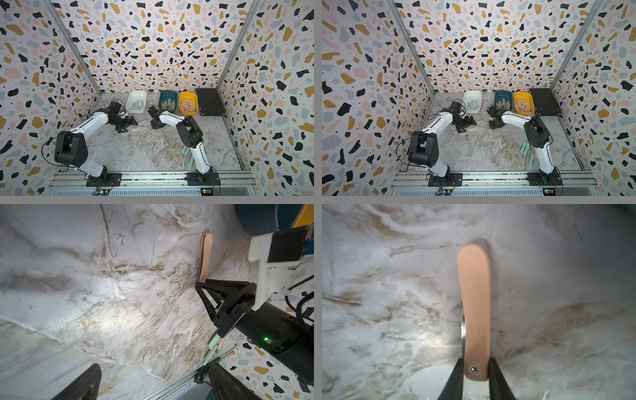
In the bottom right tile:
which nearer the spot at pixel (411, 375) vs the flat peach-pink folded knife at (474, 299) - The flat peach-pink folded knife at (474, 299)
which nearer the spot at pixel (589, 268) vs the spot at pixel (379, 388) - The spot at pixel (589, 268)
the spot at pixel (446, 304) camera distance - 8.9 cm
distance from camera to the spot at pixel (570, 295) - 8.5 cm
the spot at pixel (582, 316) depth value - 8.8 cm
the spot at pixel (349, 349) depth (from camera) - 9.8 cm
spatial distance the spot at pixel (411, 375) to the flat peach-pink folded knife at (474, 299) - 9.1 cm
